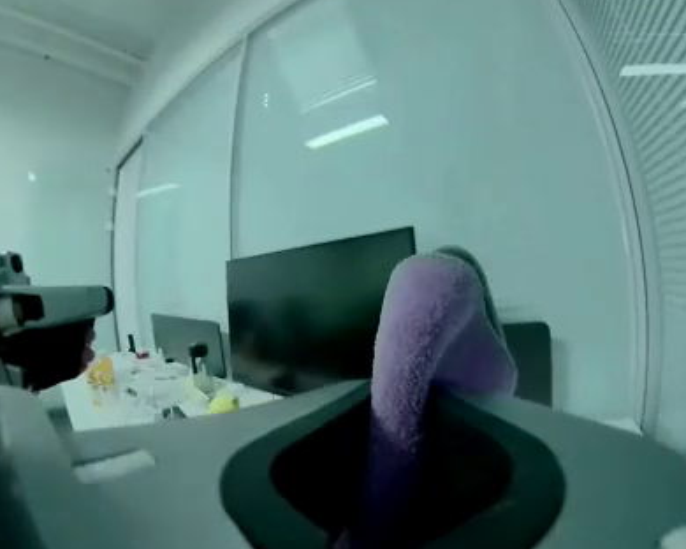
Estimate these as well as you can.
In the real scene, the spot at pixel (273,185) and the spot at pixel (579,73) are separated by 1020 mm, point to point.
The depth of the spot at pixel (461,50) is 561 mm.
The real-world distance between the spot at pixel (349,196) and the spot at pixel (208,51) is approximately 1526 mm.
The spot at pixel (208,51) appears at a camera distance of 1316 mm.
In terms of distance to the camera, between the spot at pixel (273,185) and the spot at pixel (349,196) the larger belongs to the spot at pixel (273,185).
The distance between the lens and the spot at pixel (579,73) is 388 mm.
